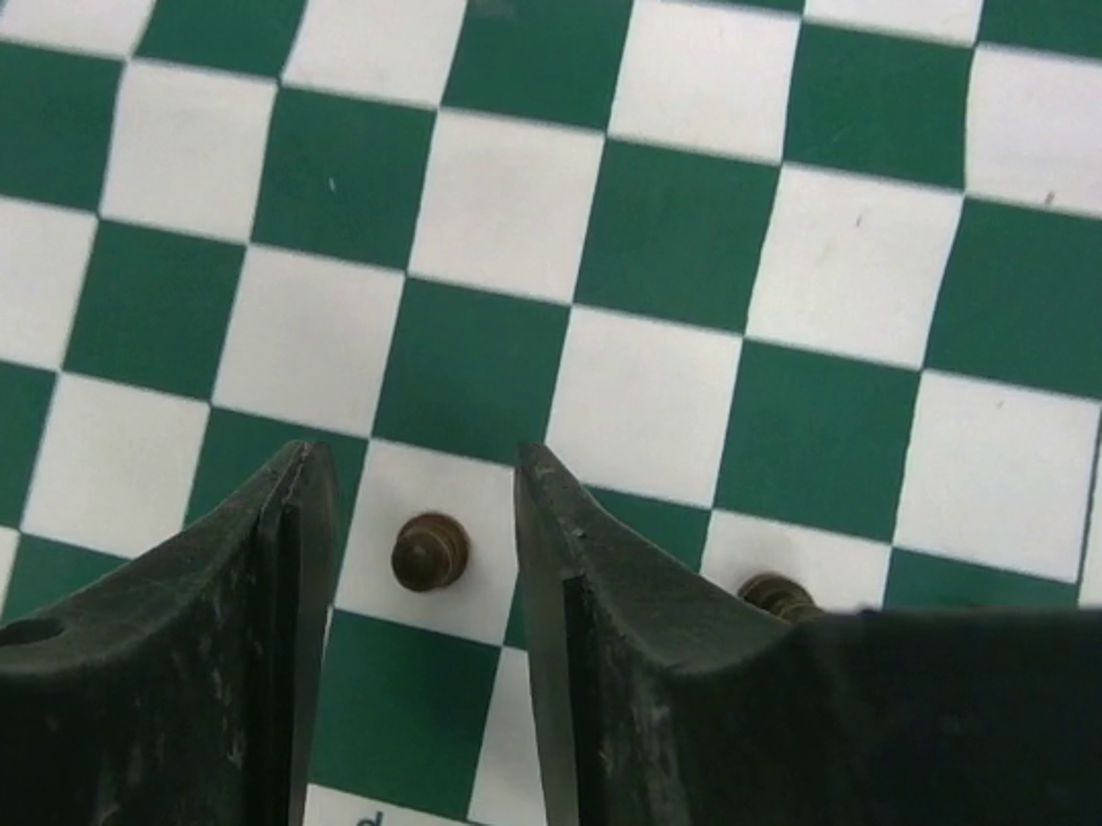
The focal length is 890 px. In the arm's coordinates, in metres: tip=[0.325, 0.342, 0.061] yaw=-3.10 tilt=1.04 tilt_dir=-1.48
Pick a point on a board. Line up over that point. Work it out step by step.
Board: at (685, 164)
Spot straight below the gripper: (445, 468)
Gap right in the image ~ 0.054 m
Gap up in the image ~ 0.065 m
Image right, in the arm's axes = (cos(yaw), sin(yaw)) = (cos(-3.10), sin(-3.10)) = (-0.999, -0.042)
Image up, in the arm's axes = (-sin(yaw), cos(yaw)) = (0.042, -0.999)
Move = gap right * image right + gap up * image up = 0.054 * (-0.999, -0.042) + 0.065 * (0.042, -0.999) = (-0.051, -0.067) m
Target = tip + move = (0.325, 0.342) + (-0.051, -0.067) = (0.274, 0.275) m
Distance to move = sqrt((-0.051)**2 + (-0.067)**2) = 0.084 m
Lined up before moving (within 0.02 m)? 0.084 >= 0.02, so no
